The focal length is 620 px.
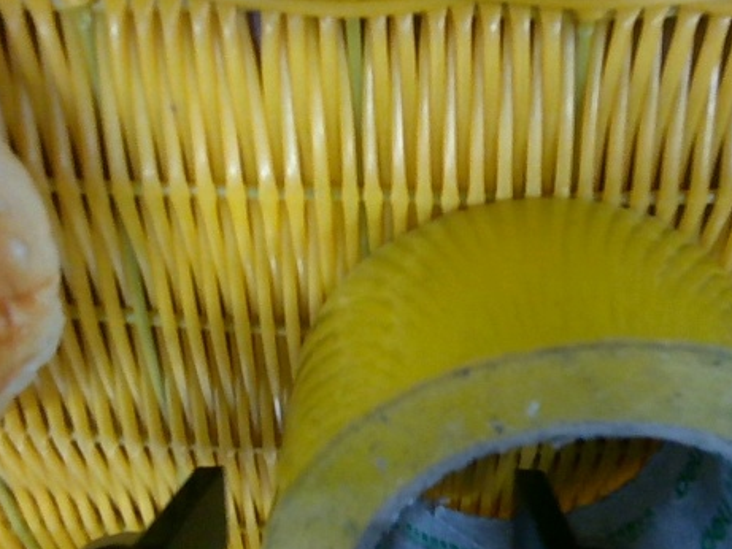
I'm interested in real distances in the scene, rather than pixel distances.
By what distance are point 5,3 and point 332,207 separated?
6.6cm

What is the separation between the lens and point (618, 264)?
4.01 inches

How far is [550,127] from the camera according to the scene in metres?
0.117

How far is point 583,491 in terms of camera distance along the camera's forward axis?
6.39 inches

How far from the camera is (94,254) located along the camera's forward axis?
0.434ft

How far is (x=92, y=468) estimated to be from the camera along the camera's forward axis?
161 mm

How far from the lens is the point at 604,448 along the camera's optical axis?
156mm

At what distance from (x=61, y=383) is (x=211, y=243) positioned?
0.174ft

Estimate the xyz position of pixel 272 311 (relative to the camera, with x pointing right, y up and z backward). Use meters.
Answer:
(-0.020, -0.008, -0.138)

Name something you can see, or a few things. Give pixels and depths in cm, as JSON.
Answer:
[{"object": "yellowish tape", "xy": [529, 292], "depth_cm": 9.6}]

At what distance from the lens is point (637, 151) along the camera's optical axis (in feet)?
0.389

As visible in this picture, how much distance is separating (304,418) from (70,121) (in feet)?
0.231

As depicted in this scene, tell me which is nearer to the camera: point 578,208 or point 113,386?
point 578,208

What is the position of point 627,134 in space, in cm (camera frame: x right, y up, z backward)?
(5.1, 2.7, -11.7)

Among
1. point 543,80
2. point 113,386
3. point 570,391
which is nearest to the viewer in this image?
point 570,391

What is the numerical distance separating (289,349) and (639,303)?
0.261ft

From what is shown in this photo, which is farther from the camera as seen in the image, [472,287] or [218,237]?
[218,237]

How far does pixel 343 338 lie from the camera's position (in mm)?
113
